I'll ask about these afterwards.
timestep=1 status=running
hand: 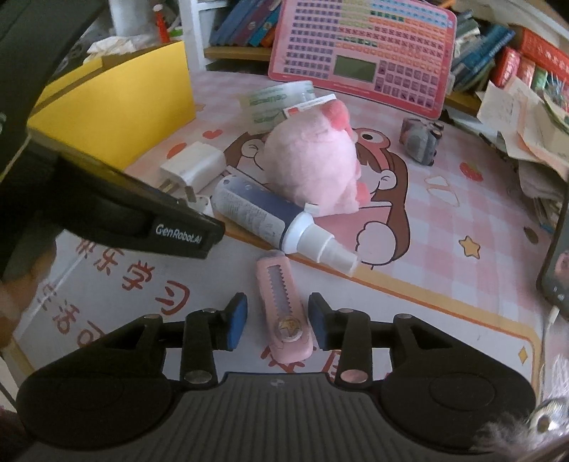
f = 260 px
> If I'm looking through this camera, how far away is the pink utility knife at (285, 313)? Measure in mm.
140
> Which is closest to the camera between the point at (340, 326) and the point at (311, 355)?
point at (340, 326)
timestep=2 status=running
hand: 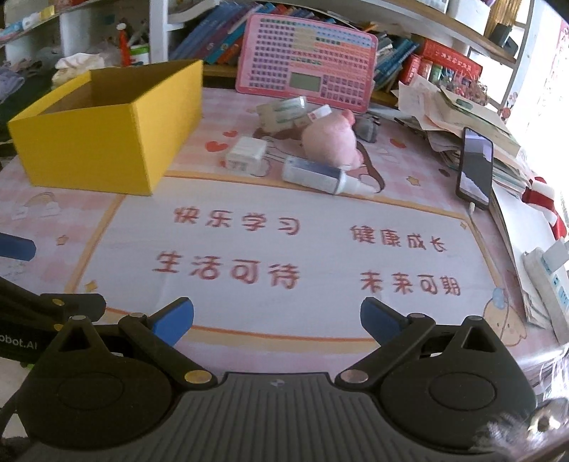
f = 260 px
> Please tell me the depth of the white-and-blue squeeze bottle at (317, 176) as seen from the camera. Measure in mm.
314
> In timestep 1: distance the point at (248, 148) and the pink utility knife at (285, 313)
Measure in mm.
203
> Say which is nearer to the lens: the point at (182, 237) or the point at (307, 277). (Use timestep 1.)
point at (182, 237)
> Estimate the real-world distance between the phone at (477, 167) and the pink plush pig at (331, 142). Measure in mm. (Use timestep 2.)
303
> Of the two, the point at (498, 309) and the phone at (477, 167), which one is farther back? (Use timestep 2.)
phone at (477, 167)
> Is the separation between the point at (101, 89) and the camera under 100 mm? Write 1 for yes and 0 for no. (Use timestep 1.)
0
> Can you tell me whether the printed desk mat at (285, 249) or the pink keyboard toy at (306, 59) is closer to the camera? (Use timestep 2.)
printed desk mat
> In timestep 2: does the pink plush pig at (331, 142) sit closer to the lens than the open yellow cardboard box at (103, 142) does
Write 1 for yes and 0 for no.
0
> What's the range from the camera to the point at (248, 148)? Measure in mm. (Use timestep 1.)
284
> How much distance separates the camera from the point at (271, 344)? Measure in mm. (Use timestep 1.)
137
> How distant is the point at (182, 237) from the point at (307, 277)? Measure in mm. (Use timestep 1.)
99
